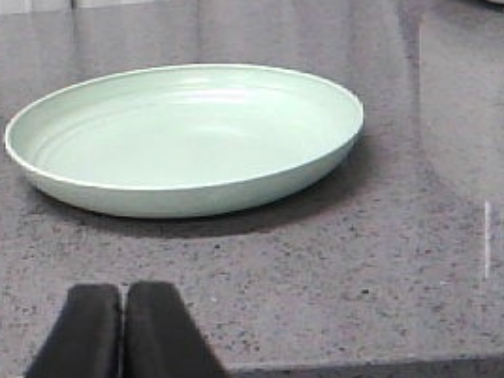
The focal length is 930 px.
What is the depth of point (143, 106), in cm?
59.4
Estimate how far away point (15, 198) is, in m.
0.503
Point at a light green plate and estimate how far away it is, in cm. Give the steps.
Position in the image: (192, 140)
Edge pixels: (10, 154), (359, 127)
Span in the image = √((359 - 10)² + (154 - 127)²) = 350 px
Actual span ≈ 18.6 cm
Depth = focal length × actual span / span in the image = 930 × 18.6 / 350 = 49.4 cm
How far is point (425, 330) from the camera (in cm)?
35.4
